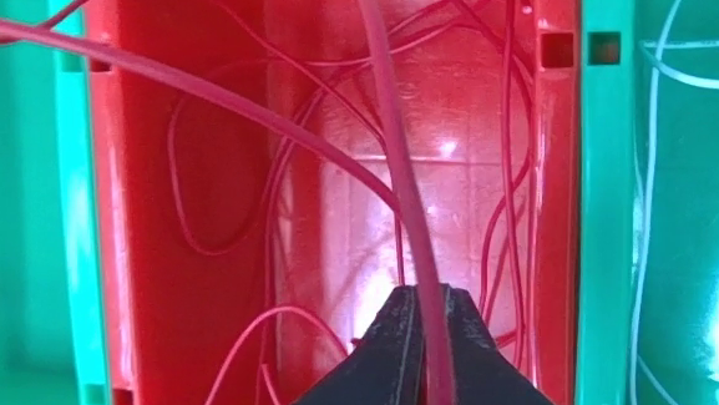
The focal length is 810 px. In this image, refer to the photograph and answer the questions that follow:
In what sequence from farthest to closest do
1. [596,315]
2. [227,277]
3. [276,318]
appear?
[276,318] > [227,277] > [596,315]

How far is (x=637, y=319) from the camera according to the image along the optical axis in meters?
0.229

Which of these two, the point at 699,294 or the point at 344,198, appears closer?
the point at 699,294

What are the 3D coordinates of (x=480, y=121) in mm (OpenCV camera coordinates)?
(38, -25, 249)

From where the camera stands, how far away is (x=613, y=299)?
16.6 centimetres

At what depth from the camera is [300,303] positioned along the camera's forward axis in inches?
11.01

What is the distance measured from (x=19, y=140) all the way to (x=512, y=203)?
18.8cm

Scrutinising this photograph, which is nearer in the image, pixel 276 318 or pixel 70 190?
pixel 70 190

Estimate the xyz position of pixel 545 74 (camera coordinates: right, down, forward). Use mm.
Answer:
(39, -27, 166)

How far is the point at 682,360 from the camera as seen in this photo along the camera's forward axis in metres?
0.236

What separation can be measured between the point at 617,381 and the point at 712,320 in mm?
81

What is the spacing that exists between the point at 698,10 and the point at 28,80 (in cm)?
23.5

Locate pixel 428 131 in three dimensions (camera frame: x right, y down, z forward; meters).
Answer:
(0.022, -0.023, 0.255)

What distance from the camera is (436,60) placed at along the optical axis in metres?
0.251

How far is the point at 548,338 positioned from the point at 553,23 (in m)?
0.068

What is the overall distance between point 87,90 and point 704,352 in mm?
188

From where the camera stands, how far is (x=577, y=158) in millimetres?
166

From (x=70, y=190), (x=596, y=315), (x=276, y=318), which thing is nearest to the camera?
(x=596, y=315)

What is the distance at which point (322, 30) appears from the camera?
26.3 cm

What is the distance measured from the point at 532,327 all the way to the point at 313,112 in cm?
12.1

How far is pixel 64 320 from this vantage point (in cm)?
31.8

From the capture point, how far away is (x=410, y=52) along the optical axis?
25.4 centimetres
